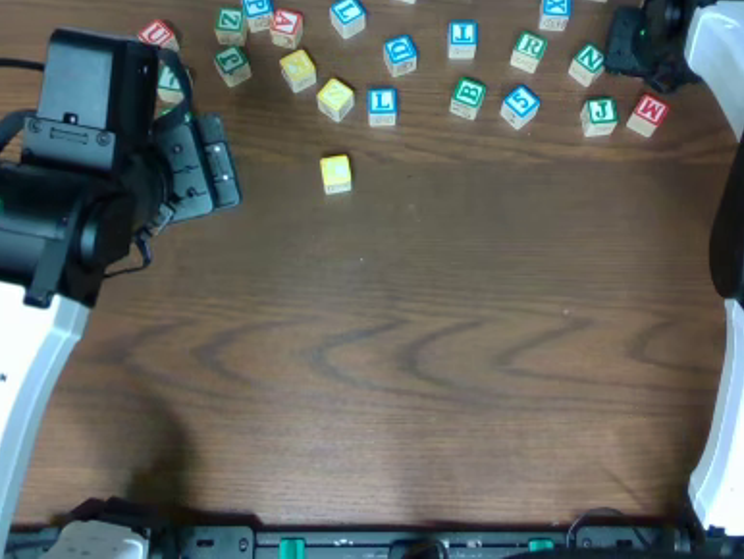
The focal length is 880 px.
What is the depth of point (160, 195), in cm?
56.9
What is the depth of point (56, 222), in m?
0.417
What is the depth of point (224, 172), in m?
0.618
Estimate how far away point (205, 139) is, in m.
0.620
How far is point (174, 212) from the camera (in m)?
0.602
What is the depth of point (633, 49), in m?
0.906
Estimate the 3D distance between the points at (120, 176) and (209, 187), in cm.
10.6
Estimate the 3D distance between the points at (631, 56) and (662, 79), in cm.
4.1
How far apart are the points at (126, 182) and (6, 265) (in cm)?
10.5
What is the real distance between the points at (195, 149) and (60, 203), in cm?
18.1
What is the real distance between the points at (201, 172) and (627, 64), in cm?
51.1
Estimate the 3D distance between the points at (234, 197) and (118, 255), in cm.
16.1
